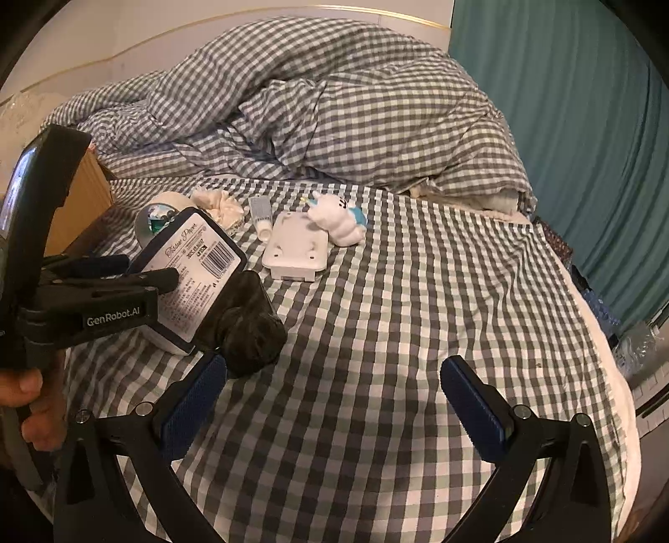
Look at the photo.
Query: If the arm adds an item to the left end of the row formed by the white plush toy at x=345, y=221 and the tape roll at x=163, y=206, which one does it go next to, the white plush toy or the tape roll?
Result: The tape roll
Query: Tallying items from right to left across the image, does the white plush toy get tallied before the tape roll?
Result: Yes
